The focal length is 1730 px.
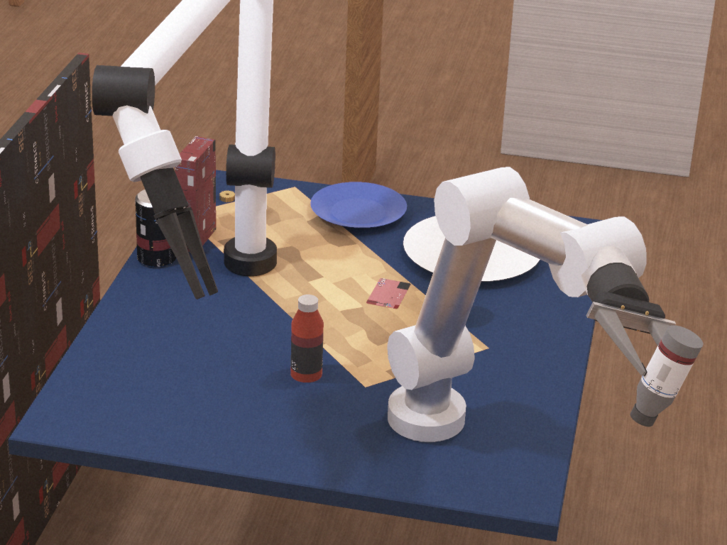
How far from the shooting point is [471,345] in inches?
97.34

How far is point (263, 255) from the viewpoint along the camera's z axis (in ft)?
9.474

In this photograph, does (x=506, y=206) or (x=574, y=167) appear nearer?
(x=506, y=206)

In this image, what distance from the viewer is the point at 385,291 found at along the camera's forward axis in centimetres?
286.7

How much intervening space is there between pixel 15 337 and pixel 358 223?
24.79 inches

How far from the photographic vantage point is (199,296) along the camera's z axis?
229.8 centimetres

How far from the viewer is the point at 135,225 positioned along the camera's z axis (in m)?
4.332

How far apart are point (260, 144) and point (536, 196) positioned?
1851mm

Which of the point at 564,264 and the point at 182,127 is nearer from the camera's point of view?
the point at 564,264

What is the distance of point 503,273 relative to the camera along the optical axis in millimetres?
2910

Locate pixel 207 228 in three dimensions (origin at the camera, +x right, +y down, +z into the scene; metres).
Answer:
(-0.269, -0.075, 2.985)

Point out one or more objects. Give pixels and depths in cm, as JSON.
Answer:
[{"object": "gear", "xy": [227, 196], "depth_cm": 311.9}, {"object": "card", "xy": [388, 293], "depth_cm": 286.2}]

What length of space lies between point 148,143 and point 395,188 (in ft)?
7.534

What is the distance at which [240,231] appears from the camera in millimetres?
2875

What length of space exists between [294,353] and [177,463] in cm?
27.5

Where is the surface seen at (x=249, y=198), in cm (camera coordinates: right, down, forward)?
(-18.7, -12.2, 283.6)

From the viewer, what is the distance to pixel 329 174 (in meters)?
4.611
